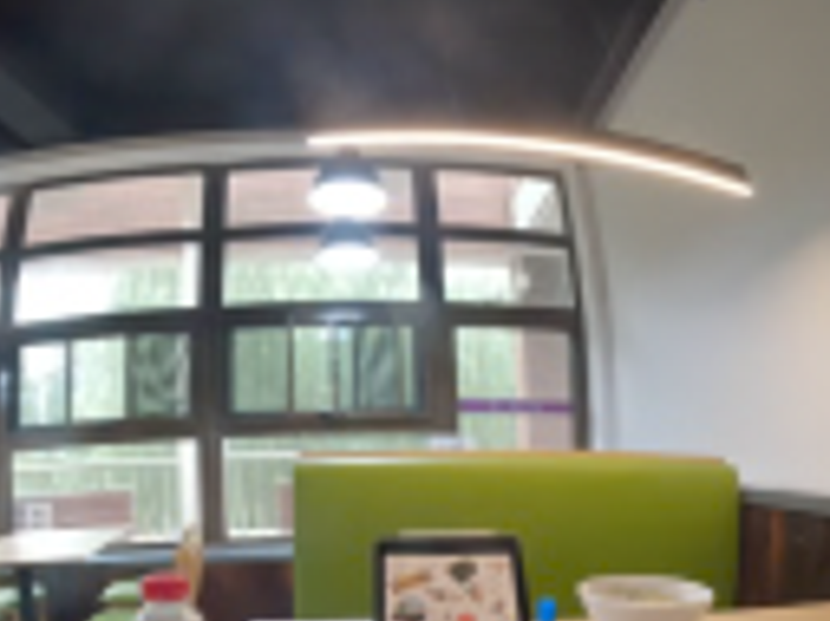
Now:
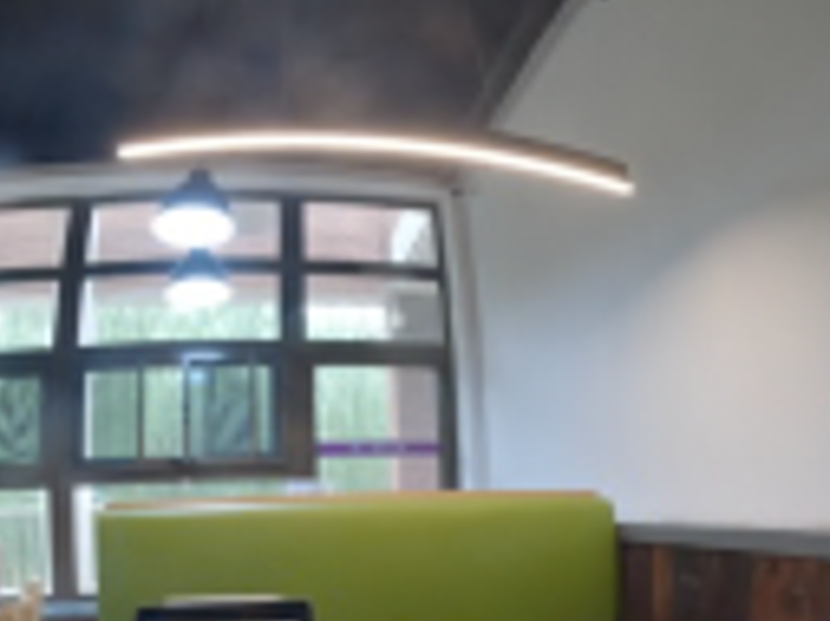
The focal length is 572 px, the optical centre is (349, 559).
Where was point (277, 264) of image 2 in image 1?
[414, 229]
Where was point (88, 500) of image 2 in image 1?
[238, 450]
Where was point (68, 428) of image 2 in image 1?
[217, 383]
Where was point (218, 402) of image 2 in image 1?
[364, 359]
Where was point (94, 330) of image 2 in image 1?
[234, 290]
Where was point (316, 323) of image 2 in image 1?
[453, 285]
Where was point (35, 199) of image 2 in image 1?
[169, 166]
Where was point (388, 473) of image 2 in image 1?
[516, 431]
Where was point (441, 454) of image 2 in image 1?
[573, 414]
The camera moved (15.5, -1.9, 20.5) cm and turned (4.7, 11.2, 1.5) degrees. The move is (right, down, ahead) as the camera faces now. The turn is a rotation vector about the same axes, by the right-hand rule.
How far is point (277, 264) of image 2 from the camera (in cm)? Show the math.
In image 1: (414, 229)
Lens distortion: too large to triangulate
Depth by eye: about 313.0 cm
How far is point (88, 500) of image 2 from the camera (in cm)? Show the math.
In image 1: (238, 450)
Lens distortion: too large to triangulate
Depth by eye: about 296.8 cm
